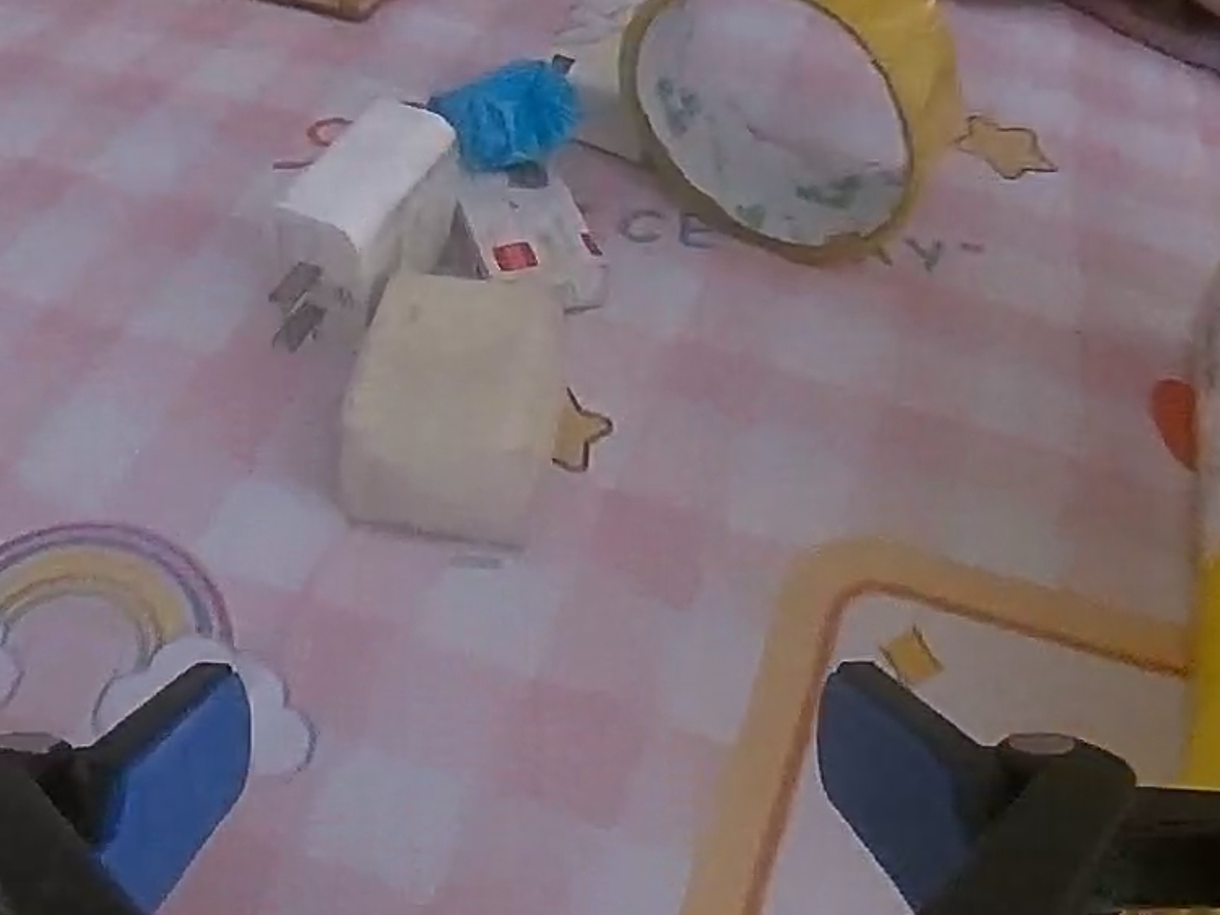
If the picture were mirrored top-to-bottom, would the white block at pixel x=454, y=403 then sit nearer the bottom edge than the yellow tape roll?

no

Which side of the yellow tape roll, left or right as the camera sees it, would you poke so that it slides farther from the white block at pixel x=454, y=403?

left

Scanning the image from right to left, is the white block at pixel x=454, y=403 passed before the yellow tape roll?

no

